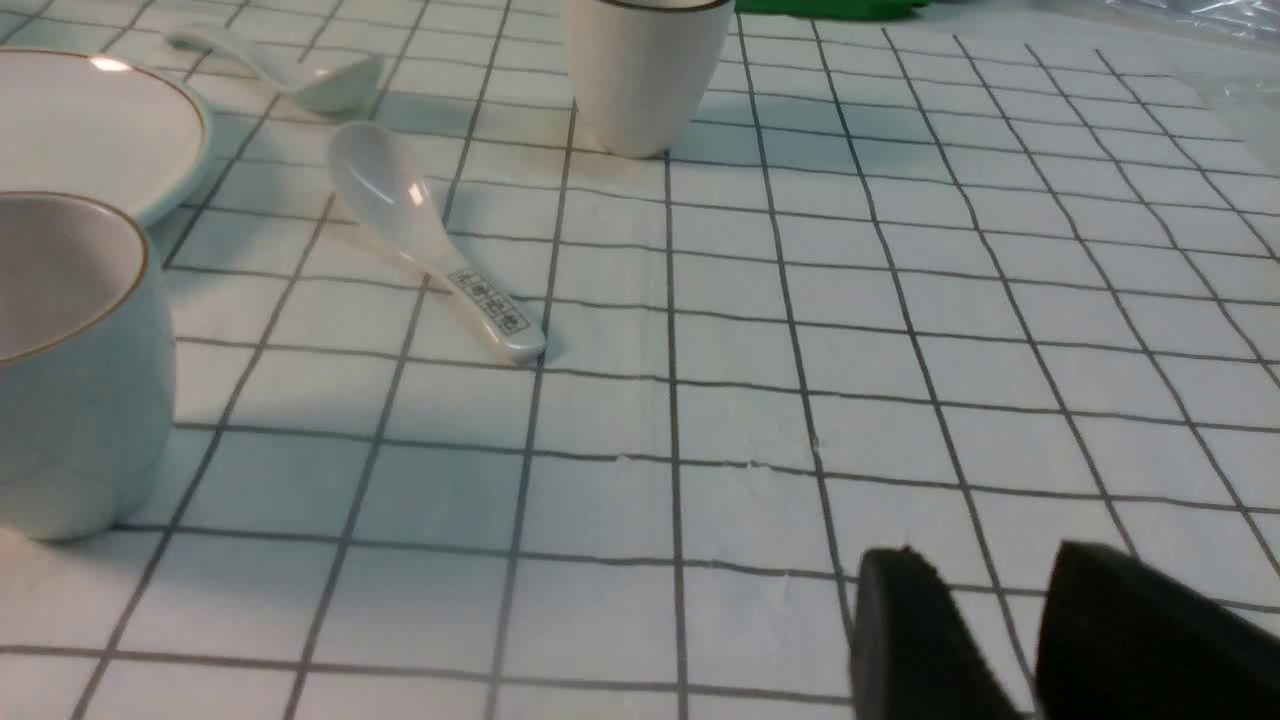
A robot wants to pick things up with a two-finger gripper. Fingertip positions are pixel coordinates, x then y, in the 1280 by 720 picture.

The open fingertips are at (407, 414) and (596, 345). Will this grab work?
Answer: No

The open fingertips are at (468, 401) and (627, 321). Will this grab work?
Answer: No

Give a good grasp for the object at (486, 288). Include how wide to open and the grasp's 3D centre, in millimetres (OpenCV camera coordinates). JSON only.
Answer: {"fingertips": [[307, 252], [482, 208]], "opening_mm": 73, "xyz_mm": [-104, -59, 366]}

